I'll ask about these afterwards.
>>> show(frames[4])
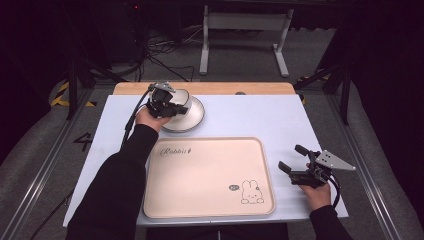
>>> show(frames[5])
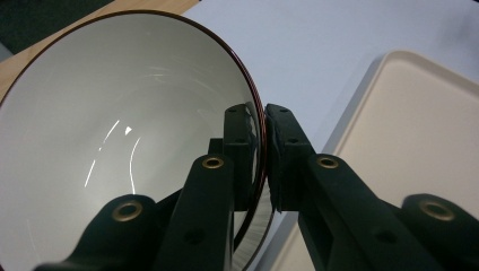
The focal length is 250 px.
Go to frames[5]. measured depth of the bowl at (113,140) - 0.144 metres
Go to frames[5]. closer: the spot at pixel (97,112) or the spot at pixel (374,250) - the spot at pixel (374,250)
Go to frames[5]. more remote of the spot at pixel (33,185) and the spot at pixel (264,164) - the spot at pixel (33,185)
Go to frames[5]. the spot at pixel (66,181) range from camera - 0.136 metres
